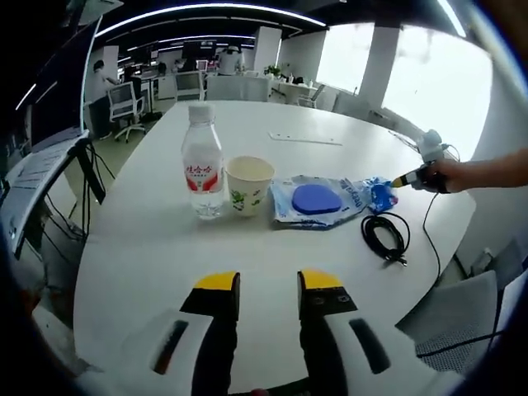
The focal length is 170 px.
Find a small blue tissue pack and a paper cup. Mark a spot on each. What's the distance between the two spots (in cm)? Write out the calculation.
Small blue tissue pack: at (310, 202), depth ≈ 32.0 cm
Paper cup: at (250, 173), depth ≈ 28.0 cm
Offset across the image ≈ 11.8 cm
Depth offset = 32.0 − 28.0 = 4.0 cm
Straight-line distance = √(offset across the image² + depth offset²) = √(11.8² + 4.0²) = 12.5 cm
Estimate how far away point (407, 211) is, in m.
0.373
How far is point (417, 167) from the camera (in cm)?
71.2
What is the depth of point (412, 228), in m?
0.323
